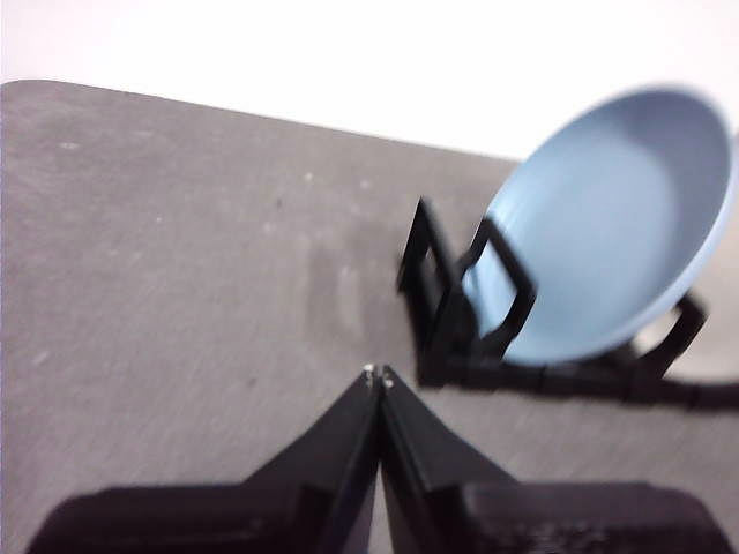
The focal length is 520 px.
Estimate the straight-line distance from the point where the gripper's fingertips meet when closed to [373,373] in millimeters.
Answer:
7

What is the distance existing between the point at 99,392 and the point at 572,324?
27.5 cm

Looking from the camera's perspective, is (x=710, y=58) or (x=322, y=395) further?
(x=710, y=58)

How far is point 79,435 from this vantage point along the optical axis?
0.248 metres

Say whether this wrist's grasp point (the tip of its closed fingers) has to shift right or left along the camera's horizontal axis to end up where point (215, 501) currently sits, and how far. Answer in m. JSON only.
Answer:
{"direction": "left", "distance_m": 0.017}

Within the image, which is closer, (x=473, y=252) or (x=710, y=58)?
(x=473, y=252)

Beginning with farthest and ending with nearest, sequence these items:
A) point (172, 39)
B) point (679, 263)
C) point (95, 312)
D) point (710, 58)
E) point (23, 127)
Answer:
point (710, 58), point (172, 39), point (23, 127), point (95, 312), point (679, 263)

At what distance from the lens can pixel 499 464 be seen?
29.1 centimetres

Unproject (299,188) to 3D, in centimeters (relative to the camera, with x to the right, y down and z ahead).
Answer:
(-8.3, -9.4, 55.1)

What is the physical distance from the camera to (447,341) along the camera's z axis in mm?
314

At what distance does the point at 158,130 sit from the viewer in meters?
0.600

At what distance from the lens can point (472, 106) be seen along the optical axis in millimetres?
756

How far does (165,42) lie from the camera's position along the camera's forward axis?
0.669 m

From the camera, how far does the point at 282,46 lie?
68.5 centimetres

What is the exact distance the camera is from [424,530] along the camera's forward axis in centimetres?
7.5

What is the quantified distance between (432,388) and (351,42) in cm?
52.8

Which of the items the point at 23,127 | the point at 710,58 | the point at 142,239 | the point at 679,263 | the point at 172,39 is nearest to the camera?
the point at 679,263

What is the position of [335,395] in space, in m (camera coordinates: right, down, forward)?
(-0.025, 0.069, 0.308)

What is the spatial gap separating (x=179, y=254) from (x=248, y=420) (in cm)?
17.2

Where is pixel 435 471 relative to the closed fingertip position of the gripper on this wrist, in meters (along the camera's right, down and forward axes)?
(0.009, 0.003, -0.051)

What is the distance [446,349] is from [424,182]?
0.364m

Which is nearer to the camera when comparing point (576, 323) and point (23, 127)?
point (576, 323)

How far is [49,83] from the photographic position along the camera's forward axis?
0.660m

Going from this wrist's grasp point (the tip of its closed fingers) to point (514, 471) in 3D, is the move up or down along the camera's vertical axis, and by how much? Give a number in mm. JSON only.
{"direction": "down", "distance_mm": 80}

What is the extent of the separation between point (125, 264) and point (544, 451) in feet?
0.995

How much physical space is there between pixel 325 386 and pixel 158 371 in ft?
0.307

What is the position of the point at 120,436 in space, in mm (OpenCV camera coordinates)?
(-124, 77, 253)
